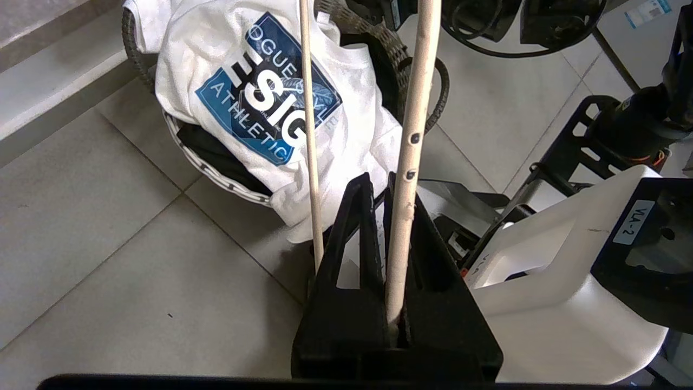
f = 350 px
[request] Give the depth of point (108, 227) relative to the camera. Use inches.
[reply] Approximately 26.8 inches.
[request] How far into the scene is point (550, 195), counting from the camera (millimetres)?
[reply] About 635 millimetres from the camera.
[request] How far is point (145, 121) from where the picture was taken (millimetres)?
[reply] 725 millimetres.
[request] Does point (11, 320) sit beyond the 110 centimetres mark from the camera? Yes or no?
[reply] no
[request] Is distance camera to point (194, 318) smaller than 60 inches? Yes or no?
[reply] yes
